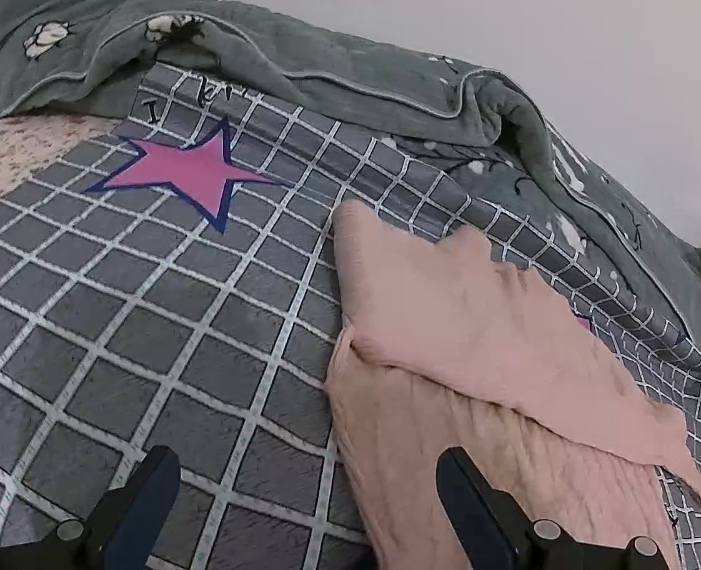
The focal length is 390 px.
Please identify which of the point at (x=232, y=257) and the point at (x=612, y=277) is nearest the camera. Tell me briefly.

The point at (x=232, y=257) sits closer.

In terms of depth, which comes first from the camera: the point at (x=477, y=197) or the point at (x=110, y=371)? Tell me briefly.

The point at (x=110, y=371) sits closer.

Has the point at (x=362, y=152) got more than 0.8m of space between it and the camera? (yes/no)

no

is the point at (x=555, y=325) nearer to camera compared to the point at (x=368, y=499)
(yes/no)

no

